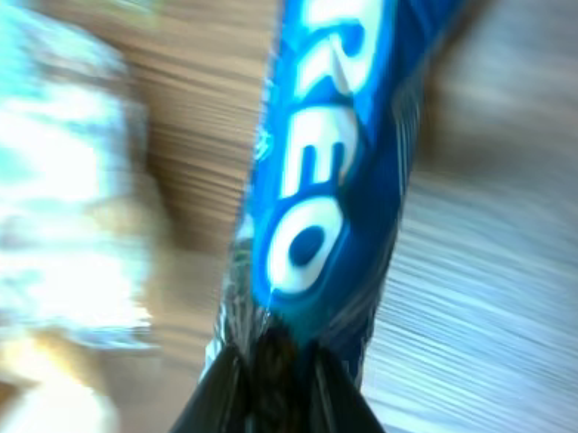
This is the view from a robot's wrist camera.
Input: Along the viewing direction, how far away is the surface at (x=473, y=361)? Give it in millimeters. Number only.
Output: 175
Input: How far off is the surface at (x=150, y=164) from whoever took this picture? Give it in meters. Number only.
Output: 0.21
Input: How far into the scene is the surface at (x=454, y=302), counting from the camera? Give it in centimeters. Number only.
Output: 17
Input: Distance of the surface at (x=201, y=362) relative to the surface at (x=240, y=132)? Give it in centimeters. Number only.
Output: 13
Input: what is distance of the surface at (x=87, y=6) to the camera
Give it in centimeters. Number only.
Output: 20
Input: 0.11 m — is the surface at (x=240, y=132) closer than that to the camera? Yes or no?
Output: No.
